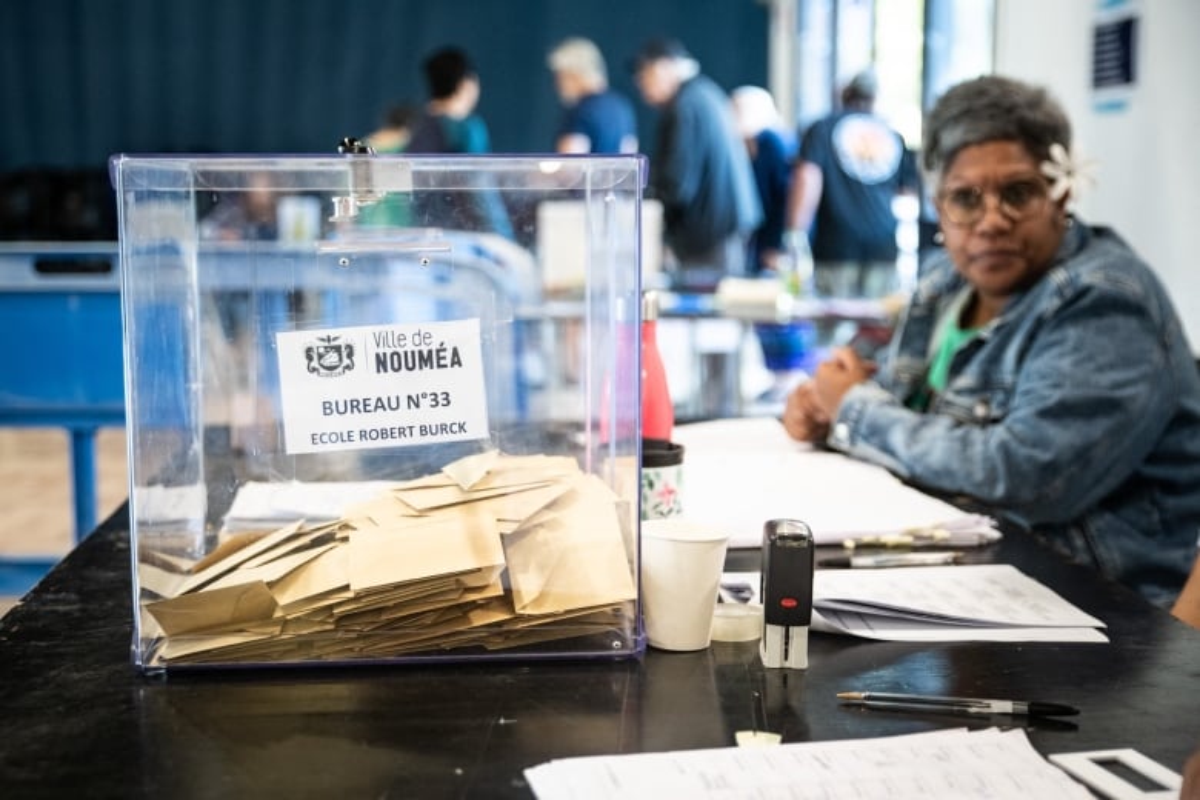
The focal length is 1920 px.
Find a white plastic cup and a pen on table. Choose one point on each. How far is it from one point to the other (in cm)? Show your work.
White plastic cup: at (680, 580), depth ≈ 131.8 cm
Pen on table: at (951, 705), depth ≈ 122.7 cm
Gap across the image ≈ 18.3 cm
Depth gap = 131.8 - 122.7 = 9.1 cm
Distance = √(gap across the image² + depth gap²) = √(18.3² + 9.1²) = 20.4 cm
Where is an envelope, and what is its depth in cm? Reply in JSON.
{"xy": [214, 610], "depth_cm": 127.6}
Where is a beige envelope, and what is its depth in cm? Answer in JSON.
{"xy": [426, 553], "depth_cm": 127.7}
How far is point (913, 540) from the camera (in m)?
1.67
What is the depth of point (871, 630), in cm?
138.9
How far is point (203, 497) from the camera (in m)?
1.43
